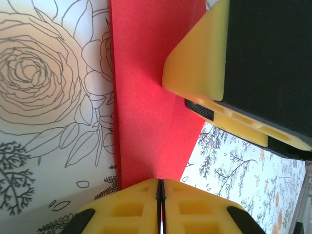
In the gripper's forward direction, the gap from the tips to the paper near (146, 97) measures 22 millimeters.
Centering the tool tip on the paper near (146, 97) calls for a sideways translation of 8 millimeters to the left.
The TCP, moving up or down in the tool frame to center on the paper near (146, 97), needs to go 39 millimeters up.
